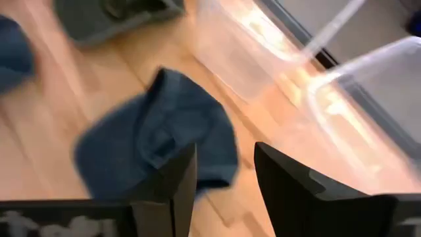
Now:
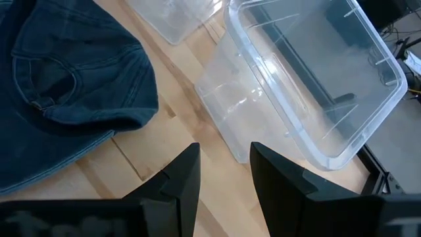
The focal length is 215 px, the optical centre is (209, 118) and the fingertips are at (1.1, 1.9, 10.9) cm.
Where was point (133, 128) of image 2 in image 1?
[222, 186]
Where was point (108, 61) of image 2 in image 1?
[200, 124]
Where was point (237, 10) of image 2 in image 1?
[315, 94]
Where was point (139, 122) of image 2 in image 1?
[227, 181]
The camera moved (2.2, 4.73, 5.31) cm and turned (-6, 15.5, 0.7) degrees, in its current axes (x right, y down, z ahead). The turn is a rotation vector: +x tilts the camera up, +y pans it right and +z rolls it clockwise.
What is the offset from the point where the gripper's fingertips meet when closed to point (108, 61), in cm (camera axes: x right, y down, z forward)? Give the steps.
Same point in image 1: (200, 124)
Lens distortion: small
Corrected for the turn = (200, 124) rotated by (6, -15.5, -0.7) degrees = (139, 102)
Parallax in y = 102 - 61 = 41 px
Pixels from centre = 102 - 118 = -16 px
Depth = (focal length * move down - pixels from centre * move ahead) / parallax = (215 * 4.73 - (-16) * 5.31) / 41 = (1016.95 - (-84.96)) / 41 = 1101.91 / 41 = 26.9 cm
Right of the camera = (x - centre x) * depth / focal length = (108 - 209) * 26.9 / 215 = -12.6 cm
Down from the camera = (y - centre y) * depth / focal length = (61 - 118) * 26.9 / 215 = -7.1 cm
From the fingertips = (right, down, depth) - fingertips = (-12.6, -7.1, 26.9) - (1.1, 1.9, 10.9) = (-13.7, -9.0, 16.0) cm
If I closed now, would that point be between the fingertips? no
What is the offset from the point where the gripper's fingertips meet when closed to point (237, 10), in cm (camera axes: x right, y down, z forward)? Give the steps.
Same point in image 1: (315, 94)
Lens distortion: small
Corrected for the turn = (315, 94) rotated by (6, -15.5, -0.7) degrees = (250, 73)
Parallax in y = 73 - 10 = 63 px
Pixels from centre = 73 - 118 = -45 px
Depth = (focal length * move down - pixels from centre * move ahead) / parallax = (215 * 4.73 - (-45) * 5.31) / 63 = (1016.95 - (-238.95)) / 63 = 1255.9 / 63 = 19.9 cm
Right of the camera = (x - centre x) * depth / focal length = (237 - 209) * 19.9 / 215 = 2.6 cm
Down from the camera = (y - centre y) * depth / focal length = (10 - 118) * 19.9 / 215 = -10.0 cm
From the fingertips = (right, down, depth) - fingertips = (2.6, -10.0, 19.9) - (1.1, 1.9, 10.9) = (1.5, -11.9, 9.0) cm
If I closed now, would that point be between the fingertips? no
